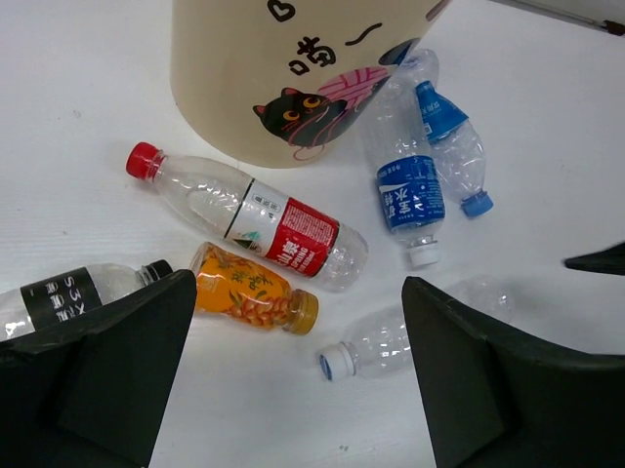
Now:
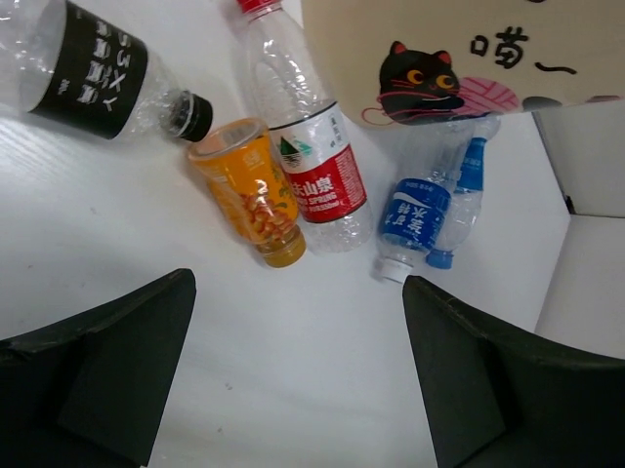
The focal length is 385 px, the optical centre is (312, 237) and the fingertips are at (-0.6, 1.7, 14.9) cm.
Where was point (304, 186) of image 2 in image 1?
[279, 259]
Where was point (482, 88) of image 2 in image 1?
[339, 84]
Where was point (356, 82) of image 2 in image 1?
[265, 147]
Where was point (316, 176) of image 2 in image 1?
[280, 246]
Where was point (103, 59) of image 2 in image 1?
[62, 306]
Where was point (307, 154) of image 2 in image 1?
[258, 238]
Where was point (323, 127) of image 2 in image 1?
[254, 209]
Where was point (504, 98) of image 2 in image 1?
[365, 75]
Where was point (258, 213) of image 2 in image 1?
[246, 313]
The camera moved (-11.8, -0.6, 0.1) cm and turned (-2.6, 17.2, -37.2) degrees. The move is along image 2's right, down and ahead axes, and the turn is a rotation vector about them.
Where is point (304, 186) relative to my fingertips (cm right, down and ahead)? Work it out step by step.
Match in image 1: (279, 259)
Lens distortion: small
With the camera's turn undone = (279, 259) rotated by (2.6, -17.2, 37.2) degrees = (163, 179)
Disparity in x = 163 - 304 = -141 px
Pixels from centre = 163 - 312 = -149 px
Depth = (focal length * move right - pixels from centre * move ahead) / disparity = (385 * (-11.8) - (-149) * 0.1) / (-141) = (-4543 - (-14.9)) / (-141) = -4528.1 / (-141) = 32.1 cm
Right of the camera = (x - centre x) * depth / focal length = (304 - 312) * 32.1 / 385 = -0.7 cm
Down from the camera = (y - centre y) * depth / focal length = (186 - 237) * 32.1 / 385 = -4.3 cm
From the fingertips = (right, down, depth) - fingertips = (-0.7, -4.3, 32.1) - (-0.6, 1.7, 14.9) = (-0.1, -6.0, 17.2) cm
Is that point where the fingertips would close? no
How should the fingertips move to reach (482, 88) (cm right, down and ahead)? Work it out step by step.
Match in image 1: (339, 84)
Lens distortion: small
With the camera's turn undone = (339, 84) rotated by (2.6, -17.2, 37.2) degrees = (324, 78)
Disparity in x = 324 - 482 = -158 px
Pixels from centre = 324 - 312 = 12 px
Depth = (focal length * move right - pixels from centre * move ahead) / disparity = (385 * (-11.8) - 12 * 0.1) / (-158) = (-4543 - 1.2) / (-158) = -4544.2 / (-158) = 28.8 cm
Right of the camera ~ 12.8 cm
Down from the camera ~ -11.3 cm
From the fingertips = (right, down, depth) - fingertips = (12.8, -11.3, 28.8) - (-0.6, 1.7, 14.9) = (13.4, -13.0, 13.9) cm
Is that point where the fingertips would close? no
